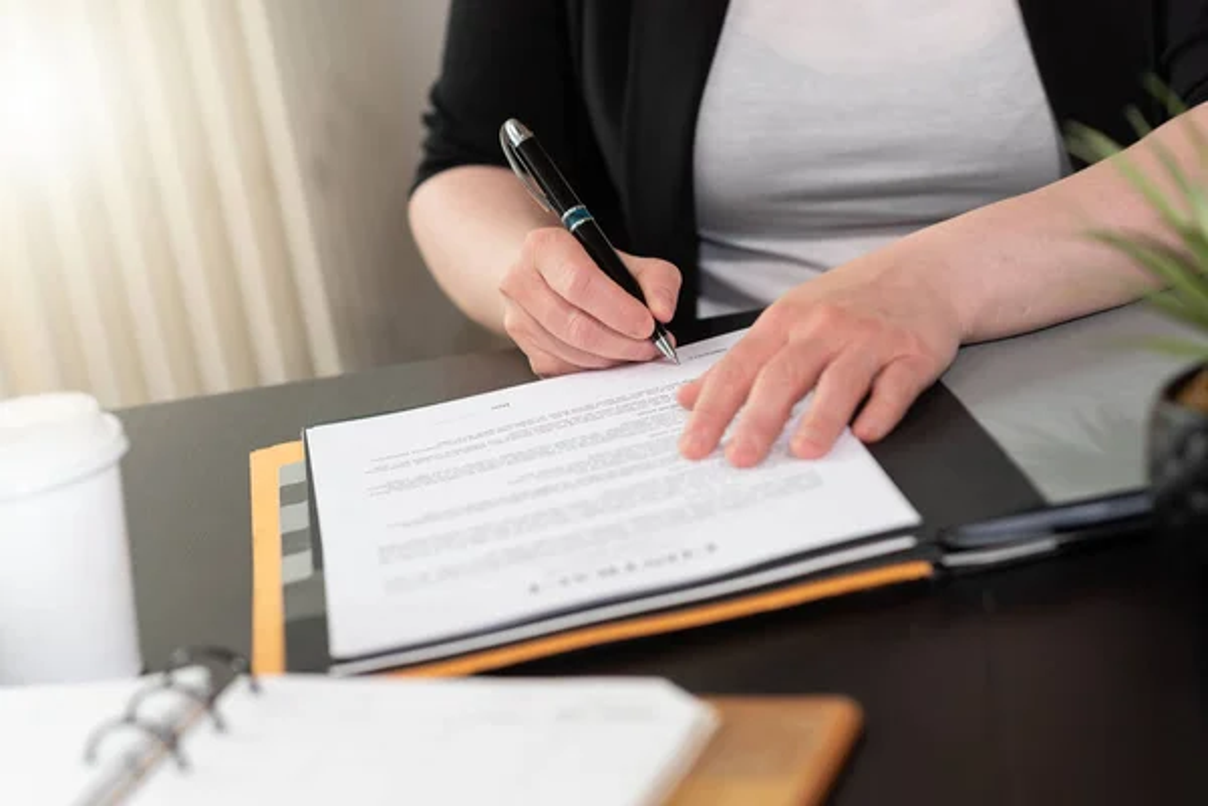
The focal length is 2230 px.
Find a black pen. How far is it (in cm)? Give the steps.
Pixel: (570, 214)
Edges: (504, 123), (677, 363)
Size in pixels = sqrt((677 - 504)^2 + (363 - 123)^2) = 296 px
Physical size ≈ 12.9 cm
Depth = focal length * physical size / size in pixels = 2230 * 12.9 / 296 = 97.2 cm
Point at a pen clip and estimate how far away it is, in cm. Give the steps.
Pixel: (518, 162)
Edges: (506, 121), (550, 212)
Size in pixels = sqrt((550 - 506)^2 + (212 - 121)^2) = 101 px
Physical size ≈ 4.4 cm
Depth = focal length * physical size / size in pixels = 2230 * 4.4 / 101 = 97.1 cm
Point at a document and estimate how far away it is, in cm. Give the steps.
Pixel: (566, 510)
Edges: (325, 528), (892, 486)
Size in pixels = sqrt((892 - 325)^2 + (528 - 486)^2) = 569 px
Physical size ≈ 19.5 cm
Depth = focal length * physical size / size in pixels = 2230 * 19.5 / 569 = 76.4 cm
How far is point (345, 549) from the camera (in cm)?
77.6
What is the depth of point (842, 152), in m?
1.104
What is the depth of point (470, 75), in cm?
119.2
